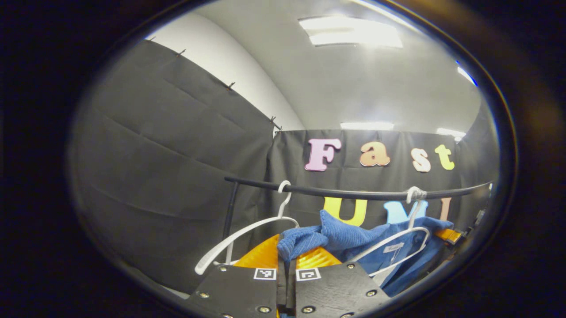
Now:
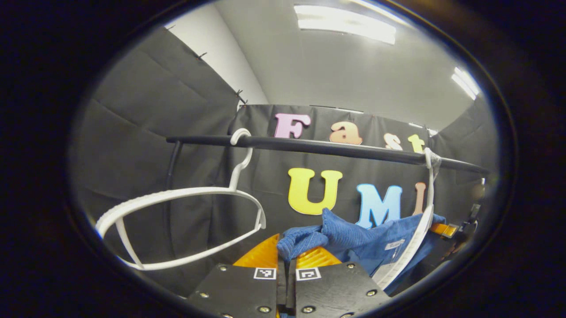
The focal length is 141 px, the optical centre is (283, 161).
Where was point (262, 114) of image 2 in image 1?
[297, 140]
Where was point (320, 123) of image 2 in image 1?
[351, 145]
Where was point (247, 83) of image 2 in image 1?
[278, 107]
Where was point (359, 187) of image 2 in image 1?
[385, 205]
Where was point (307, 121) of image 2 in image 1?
[338, 145]
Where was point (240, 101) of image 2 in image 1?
[275, 128]
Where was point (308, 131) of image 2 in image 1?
[339, 154]
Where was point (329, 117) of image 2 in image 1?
[358, 139]
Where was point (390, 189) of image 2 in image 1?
[416, 204]
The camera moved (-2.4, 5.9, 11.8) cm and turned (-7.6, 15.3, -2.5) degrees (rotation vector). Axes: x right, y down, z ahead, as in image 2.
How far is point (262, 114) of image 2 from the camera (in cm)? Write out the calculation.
Same point in image 1: (297, 140)
Lens distortion: too large to triangulate
Estimated depth ≈ 115.4 cm
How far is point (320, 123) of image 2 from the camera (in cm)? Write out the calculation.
Same point in image 1: (351, 145)
Lens distortion: too large to triangulate
Estimated depth ≈ 103.7 cm
